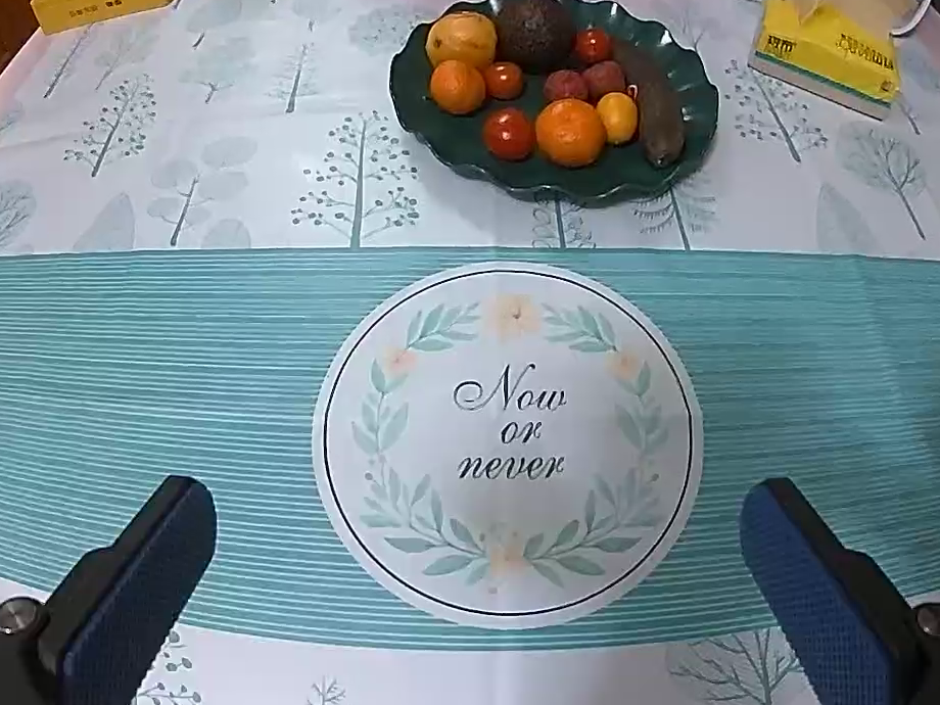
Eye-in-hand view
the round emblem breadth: 21 cm
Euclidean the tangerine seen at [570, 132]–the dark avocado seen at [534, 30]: 9 cm
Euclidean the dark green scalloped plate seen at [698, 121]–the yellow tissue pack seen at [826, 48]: 16 cm
